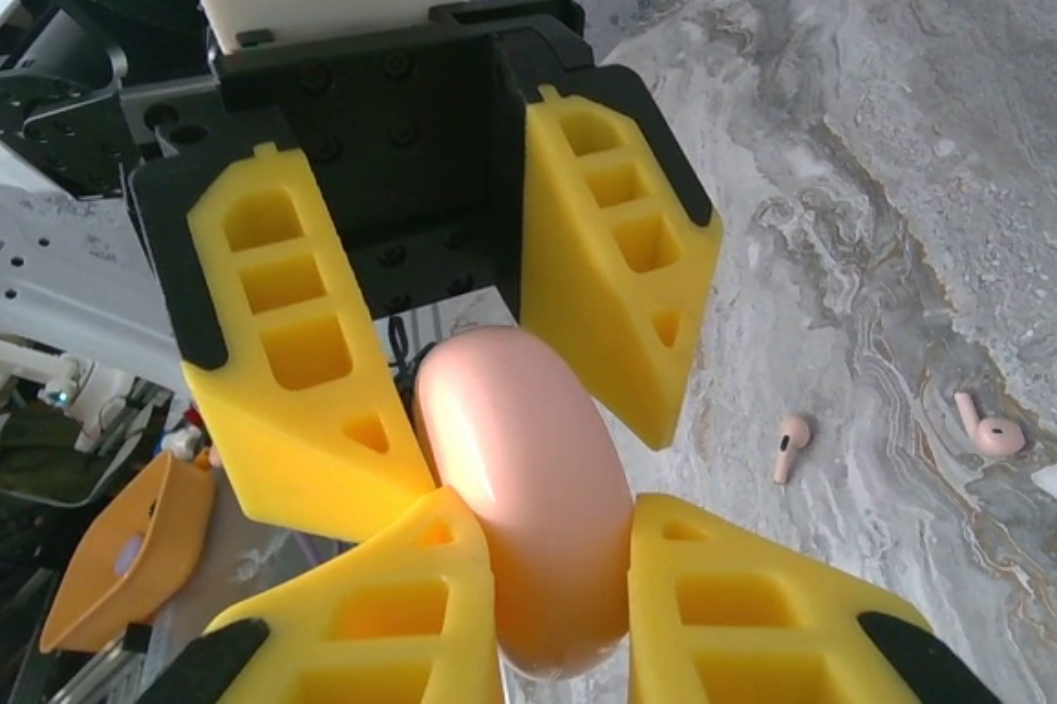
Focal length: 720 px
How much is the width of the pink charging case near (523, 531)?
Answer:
0.018 m
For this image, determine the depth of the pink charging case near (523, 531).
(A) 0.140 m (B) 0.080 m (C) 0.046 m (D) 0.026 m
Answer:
B
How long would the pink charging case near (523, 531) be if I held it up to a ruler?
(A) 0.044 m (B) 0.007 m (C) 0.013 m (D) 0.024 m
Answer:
A
